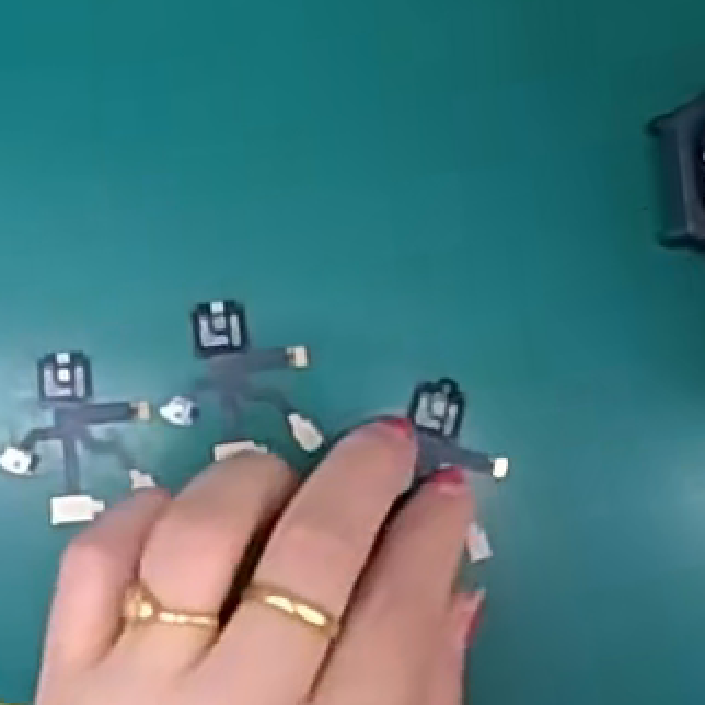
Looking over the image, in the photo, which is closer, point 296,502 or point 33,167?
point 296,502

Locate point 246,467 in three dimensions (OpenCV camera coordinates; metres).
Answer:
(-0.020, 0.022, 0.262)

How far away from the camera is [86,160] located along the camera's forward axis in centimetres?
29.1

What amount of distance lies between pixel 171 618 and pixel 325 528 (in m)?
0.034

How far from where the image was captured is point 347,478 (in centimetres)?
26.5

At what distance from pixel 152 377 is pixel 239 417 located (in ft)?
0.067

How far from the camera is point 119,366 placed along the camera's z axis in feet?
0.945

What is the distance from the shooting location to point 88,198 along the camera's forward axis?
0.290 m

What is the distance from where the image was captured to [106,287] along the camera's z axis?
0.948 ft

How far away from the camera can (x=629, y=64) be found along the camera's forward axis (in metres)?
0.315

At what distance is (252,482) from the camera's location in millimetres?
259

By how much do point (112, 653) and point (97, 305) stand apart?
78 millimetres

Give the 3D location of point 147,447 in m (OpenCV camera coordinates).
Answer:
(-0.043, 0.020, 0.287)

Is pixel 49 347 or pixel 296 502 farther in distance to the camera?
pixel 49 347

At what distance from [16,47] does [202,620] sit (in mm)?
131

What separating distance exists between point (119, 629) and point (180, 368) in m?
0.063

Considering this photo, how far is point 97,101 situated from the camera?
0.958 ft

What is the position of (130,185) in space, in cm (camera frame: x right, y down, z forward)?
(-4.8, -3.6, 29.2)

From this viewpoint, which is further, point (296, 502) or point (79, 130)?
point (79, 130)

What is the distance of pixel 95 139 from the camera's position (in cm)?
29.1

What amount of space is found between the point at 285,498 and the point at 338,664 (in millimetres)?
32
